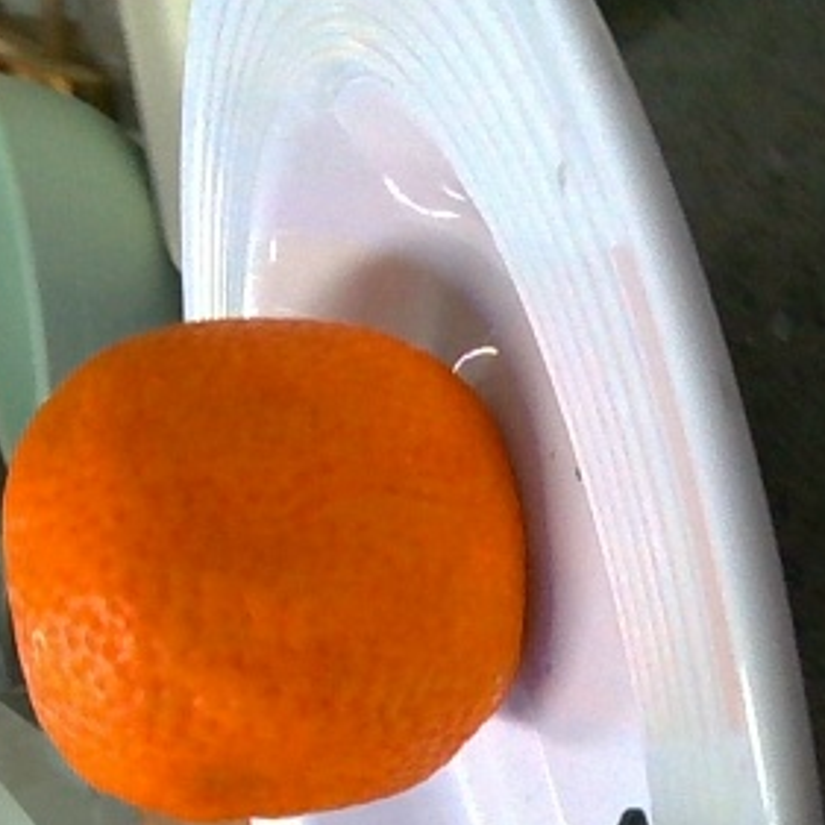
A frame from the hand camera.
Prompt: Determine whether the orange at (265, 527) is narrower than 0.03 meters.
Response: No

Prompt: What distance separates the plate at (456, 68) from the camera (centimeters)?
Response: Approximately 10.1 centimeters.

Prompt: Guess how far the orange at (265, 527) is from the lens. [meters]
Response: I'd estimate 0.134 meters.

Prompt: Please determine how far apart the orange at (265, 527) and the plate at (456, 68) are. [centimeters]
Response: They're about 5.6 centimeters apart.

